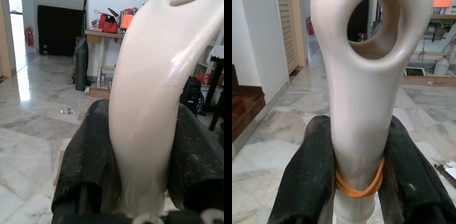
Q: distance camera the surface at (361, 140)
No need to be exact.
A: 6 cm.
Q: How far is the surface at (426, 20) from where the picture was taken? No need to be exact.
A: 8 cm.
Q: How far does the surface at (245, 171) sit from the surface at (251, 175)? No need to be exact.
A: 5 cm.
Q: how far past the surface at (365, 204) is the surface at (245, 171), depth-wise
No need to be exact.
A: 95 cm.
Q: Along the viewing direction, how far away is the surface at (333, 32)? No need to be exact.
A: 8 cm.
